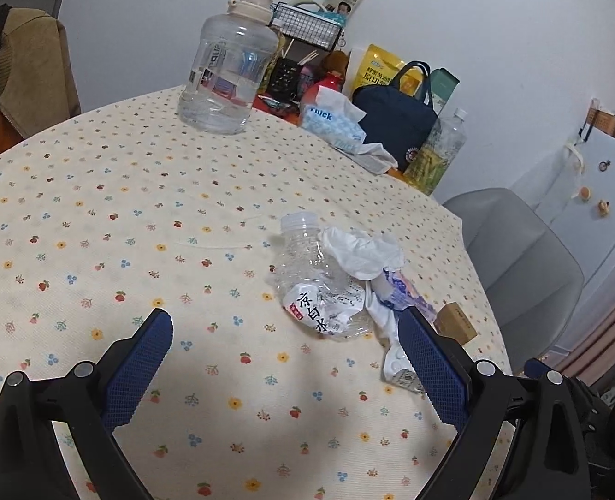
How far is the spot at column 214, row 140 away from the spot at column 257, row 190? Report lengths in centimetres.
Best guess: 12.2 centimetres.
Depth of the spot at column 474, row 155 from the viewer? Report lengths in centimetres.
Maybe 95.8 centimetres.
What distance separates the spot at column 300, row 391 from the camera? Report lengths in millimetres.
It's roughly 165 millimetres from the lens.
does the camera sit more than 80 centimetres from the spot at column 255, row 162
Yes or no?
no
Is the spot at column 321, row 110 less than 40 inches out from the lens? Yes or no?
yes
